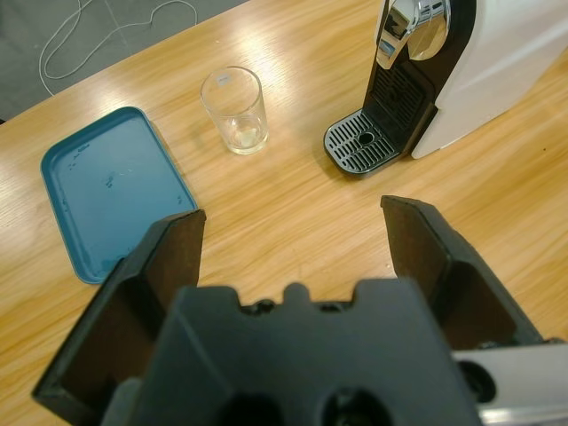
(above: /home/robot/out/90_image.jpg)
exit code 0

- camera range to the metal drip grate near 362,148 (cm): 33.8
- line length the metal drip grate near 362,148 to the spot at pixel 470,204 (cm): 15.3
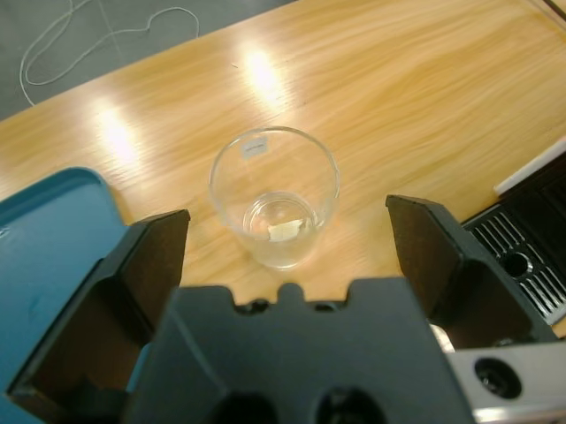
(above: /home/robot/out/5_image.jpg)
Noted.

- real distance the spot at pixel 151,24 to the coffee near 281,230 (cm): 181.6
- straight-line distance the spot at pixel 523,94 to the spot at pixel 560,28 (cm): 14.5
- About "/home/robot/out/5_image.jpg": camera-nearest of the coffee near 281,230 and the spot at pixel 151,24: coffee near 281,230
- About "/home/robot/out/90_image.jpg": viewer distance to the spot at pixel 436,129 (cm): 28.8
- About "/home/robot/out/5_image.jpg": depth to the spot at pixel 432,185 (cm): 22.9
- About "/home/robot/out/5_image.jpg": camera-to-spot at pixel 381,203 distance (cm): 22.5
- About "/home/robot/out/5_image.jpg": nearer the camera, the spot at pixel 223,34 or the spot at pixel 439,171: spot at pixel 439,171
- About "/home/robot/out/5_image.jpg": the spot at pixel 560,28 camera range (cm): 29.5
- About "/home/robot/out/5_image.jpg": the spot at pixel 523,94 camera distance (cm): 26.2
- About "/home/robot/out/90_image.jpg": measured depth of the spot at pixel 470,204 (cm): 33.1
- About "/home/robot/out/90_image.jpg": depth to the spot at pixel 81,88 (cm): 43.1
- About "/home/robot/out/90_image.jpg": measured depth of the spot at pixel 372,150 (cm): 33.7
